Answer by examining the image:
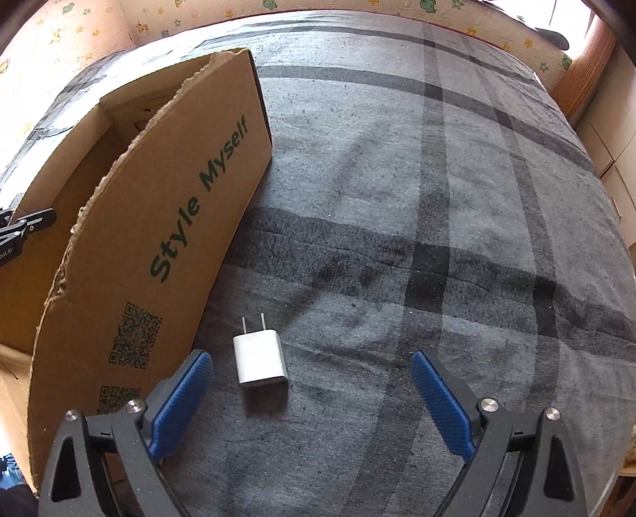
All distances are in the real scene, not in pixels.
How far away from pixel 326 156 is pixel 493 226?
0.533ft

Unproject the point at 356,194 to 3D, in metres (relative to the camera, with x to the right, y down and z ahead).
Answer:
(0.031, -0.053, 0.205)

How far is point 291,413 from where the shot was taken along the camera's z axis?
136 mm

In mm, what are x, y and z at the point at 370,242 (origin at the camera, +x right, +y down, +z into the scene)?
(38, -12, 183)

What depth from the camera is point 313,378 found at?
0.146m

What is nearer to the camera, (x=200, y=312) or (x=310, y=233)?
(x=200, y=312)

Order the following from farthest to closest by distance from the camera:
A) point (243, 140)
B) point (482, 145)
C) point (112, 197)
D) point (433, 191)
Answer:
1. point (482, 145)
2. point (433, 191)
3. point (243, 140)
4. point (112, 197)

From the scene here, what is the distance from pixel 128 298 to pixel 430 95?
39.8cm

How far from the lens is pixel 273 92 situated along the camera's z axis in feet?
0.957

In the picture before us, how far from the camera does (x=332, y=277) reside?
0.174 meters

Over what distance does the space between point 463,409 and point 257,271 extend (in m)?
0.152

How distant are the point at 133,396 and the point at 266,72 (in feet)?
1.436

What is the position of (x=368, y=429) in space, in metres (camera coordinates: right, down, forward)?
(0.031, 0.101, 0.127)

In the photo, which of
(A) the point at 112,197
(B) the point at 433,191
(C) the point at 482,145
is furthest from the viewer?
(C) the point at 482,145

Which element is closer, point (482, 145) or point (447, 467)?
point (447, 467)

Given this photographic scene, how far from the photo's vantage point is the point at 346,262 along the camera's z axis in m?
0.177

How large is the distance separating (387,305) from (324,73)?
349 millimetres

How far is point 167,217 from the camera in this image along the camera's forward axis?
0.379 feet

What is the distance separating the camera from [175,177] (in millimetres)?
114

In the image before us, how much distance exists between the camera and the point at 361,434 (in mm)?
126

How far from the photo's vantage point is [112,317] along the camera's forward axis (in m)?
0.085

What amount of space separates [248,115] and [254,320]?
0.489 ft

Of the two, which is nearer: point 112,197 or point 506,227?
point 112,197
